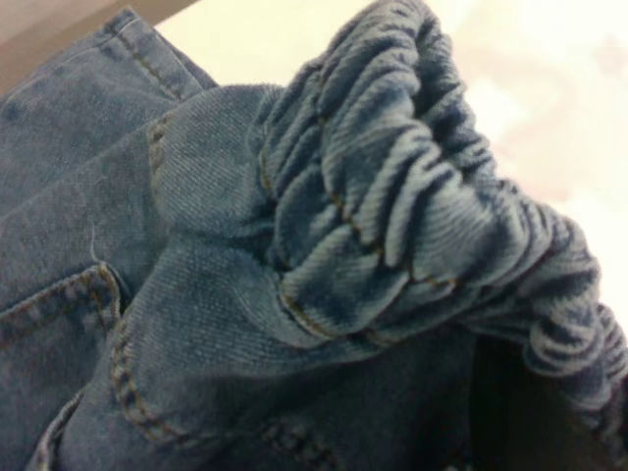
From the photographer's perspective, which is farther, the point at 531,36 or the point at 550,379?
the point at 531,36

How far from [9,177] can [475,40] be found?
28.7 cm

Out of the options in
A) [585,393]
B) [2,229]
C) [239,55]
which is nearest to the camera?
[585,393]

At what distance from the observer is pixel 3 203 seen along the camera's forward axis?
0.265 m

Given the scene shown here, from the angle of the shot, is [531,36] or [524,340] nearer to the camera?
[524,340]

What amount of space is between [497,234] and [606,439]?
38 mm

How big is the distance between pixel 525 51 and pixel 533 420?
0.349 metres

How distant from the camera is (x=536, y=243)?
10.8cm

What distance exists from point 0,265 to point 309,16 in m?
0.228

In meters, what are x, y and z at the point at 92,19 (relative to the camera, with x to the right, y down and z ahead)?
(-0.124, -0.122, 0.330)

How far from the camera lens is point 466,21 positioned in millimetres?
397

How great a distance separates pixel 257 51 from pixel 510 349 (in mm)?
279

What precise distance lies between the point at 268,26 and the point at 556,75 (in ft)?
0.607

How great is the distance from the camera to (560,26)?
0.398m

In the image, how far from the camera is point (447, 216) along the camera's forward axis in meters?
0.107

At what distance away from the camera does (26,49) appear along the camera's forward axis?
0.313 metres

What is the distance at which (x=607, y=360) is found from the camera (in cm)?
11.2

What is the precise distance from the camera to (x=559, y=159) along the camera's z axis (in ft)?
1.235

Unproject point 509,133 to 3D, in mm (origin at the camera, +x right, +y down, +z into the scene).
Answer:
(119, -69, 380)

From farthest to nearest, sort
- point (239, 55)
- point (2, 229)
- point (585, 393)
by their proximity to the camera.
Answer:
point (239, 55)
point (2, 229)
point (585, 393)

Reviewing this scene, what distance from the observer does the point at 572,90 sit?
384mm

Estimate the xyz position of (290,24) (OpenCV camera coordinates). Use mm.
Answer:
(-18, -131, 362)
